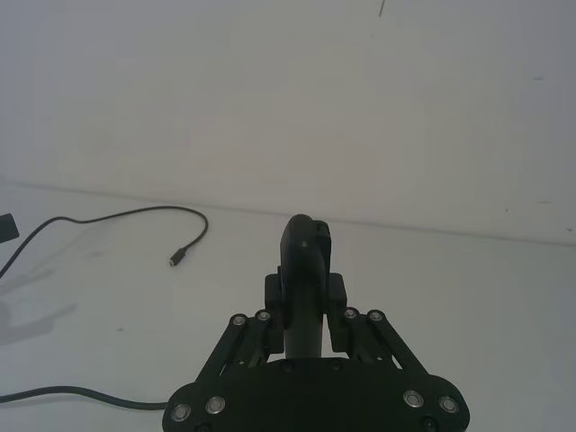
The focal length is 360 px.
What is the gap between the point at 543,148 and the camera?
51.1cm

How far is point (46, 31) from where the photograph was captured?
55.5 centimetres

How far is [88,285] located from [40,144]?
37.1 centimetres

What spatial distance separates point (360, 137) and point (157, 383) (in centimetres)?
42.6

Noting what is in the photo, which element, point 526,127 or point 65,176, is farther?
point 65,176

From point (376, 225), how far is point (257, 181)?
0.218m

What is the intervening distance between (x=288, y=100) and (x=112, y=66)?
11.49 inches

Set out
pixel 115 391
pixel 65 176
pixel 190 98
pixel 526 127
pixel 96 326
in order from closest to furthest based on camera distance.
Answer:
pixel 115 391, pixel 96 326, pixel 526 127, pixel 190 98, pixel 65 176

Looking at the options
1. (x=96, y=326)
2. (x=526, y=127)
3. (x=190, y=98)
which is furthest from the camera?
(x=190, y=98)

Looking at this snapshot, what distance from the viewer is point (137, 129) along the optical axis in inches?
24.03

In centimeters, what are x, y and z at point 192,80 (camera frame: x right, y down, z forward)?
(-15.3, -21.2, 55.1)

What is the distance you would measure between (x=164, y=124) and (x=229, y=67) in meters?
0.155

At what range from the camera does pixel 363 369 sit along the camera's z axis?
4.56 inches

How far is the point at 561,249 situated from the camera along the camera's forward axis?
0.563 m

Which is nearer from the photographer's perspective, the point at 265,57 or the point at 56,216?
the point at 265,57

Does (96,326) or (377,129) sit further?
(377,129)

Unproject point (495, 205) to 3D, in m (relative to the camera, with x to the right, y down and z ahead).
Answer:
(0.331, -0.017, 0.565)

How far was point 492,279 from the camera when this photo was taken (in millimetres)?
495

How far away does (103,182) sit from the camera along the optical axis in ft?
2.230

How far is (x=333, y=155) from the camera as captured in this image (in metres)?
0.570

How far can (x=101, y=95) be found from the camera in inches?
23.29

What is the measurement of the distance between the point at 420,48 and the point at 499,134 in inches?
6.80

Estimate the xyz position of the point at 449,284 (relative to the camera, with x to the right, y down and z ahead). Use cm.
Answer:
(21.9, 9.4, 48.2)
